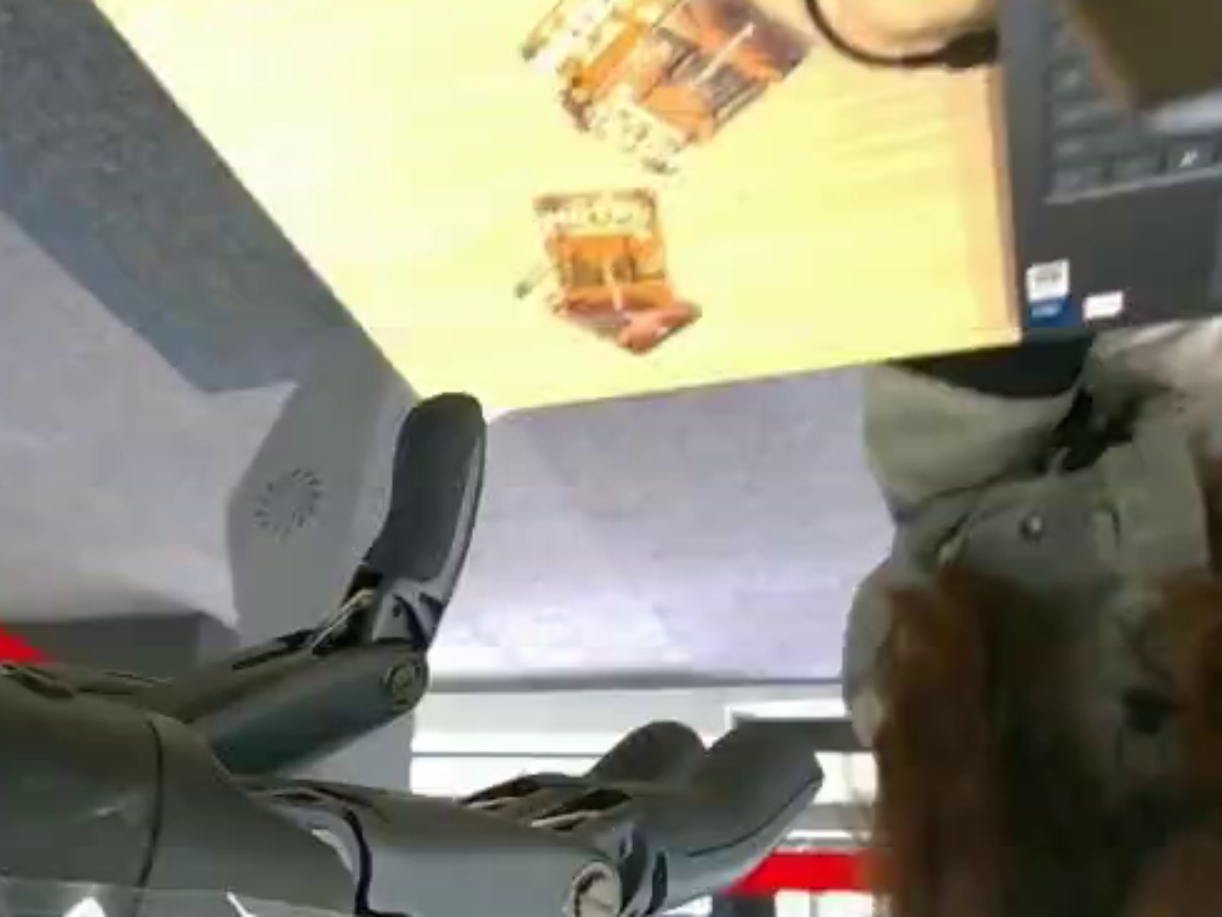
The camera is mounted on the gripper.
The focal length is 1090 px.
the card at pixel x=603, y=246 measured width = 6.2 cm
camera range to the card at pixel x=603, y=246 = 51.2 cm
